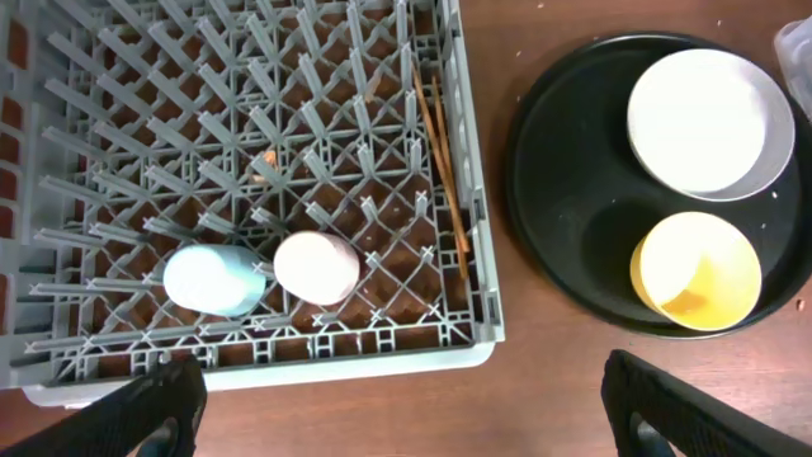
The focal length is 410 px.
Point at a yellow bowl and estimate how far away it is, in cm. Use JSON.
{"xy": [694, 259], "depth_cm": 45.5}
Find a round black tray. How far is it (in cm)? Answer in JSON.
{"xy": [588, 202], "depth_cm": 48.1}
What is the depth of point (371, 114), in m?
0.500
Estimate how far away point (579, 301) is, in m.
0.448
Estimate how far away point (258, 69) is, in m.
0.451
